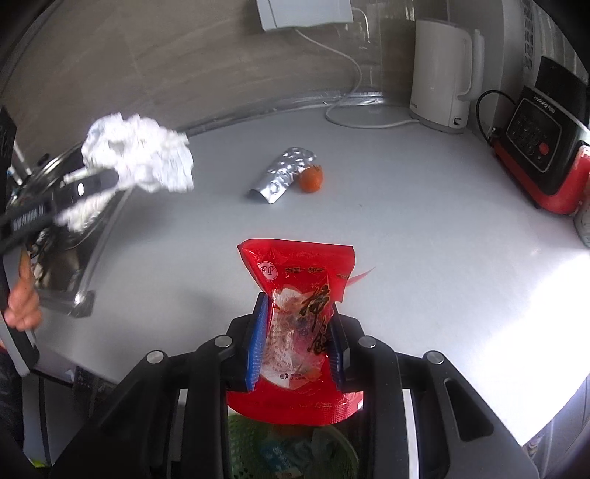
Looking at point (270, 360) and point (371, 148), the camera sits closer to point (270, 360).
Looking at point (124, 251) and point (465, 333), the camera sits closer to point (465, 333).
Looking at point (408, 333) and point (202, 160), the camera sits closer to point (408, 333).
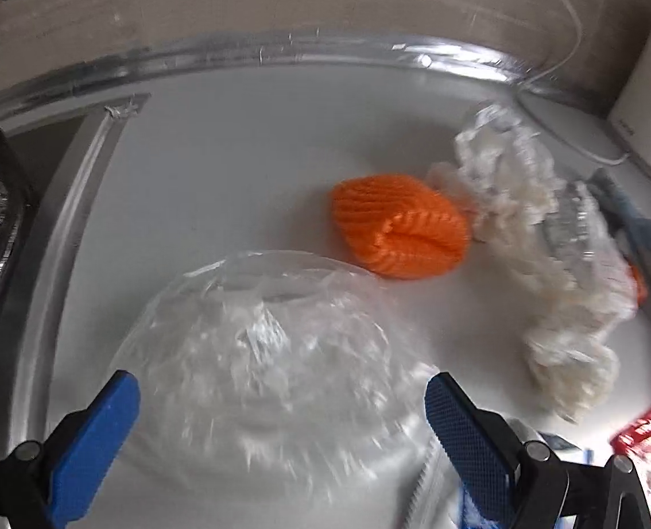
Looking at point (511, 446) and point (456, 123), the camera sits closer to point (511, 446).
Looking at point (409, 73) and point (278, 385), the camera sits closer to point (278, 385).
Looking at point (386, 360) and point (282, 211), the camera sits closer to point (386, 360).
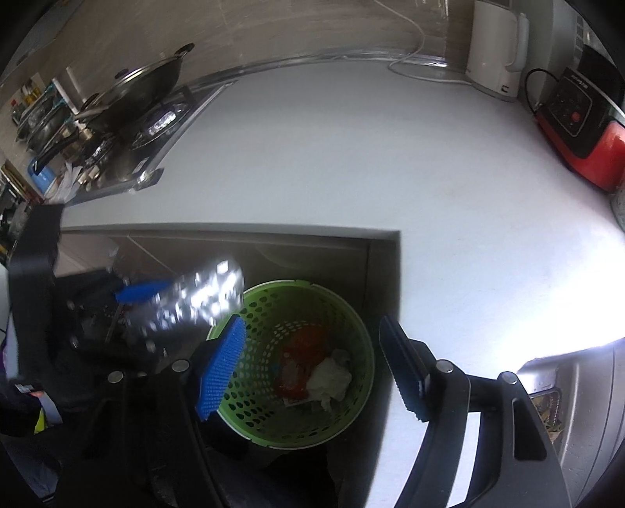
Looking at point (319, 295) and point (316, 197), the camera sits closer to point (316, 197).
Looking at point (269, 84) and point (422, 309), the camera sits closer to point (422, 309).
Looking at point (301, 376) and point (255, 234), the camera sits closer to point (255, 234).
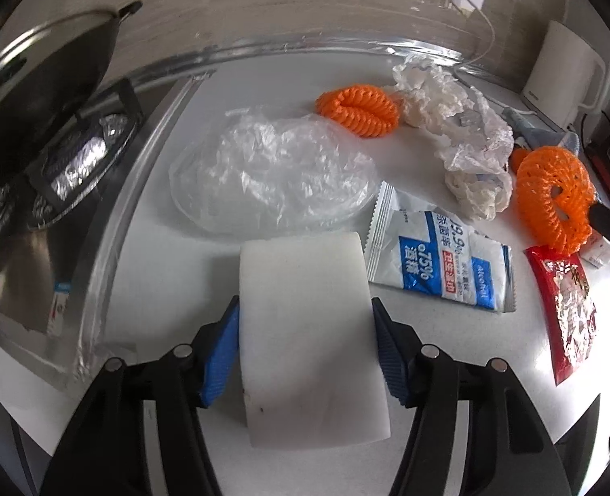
Looking at point (392, 165) and point (301, 429), the camera sits closer to point (301, 429).
Looking at point (257, 98) and point (368, 44), the camera sits closer to point (257, 98).
Looking at point (353, 314) and point (142, 60), the camera sits closer to point (353, 314).
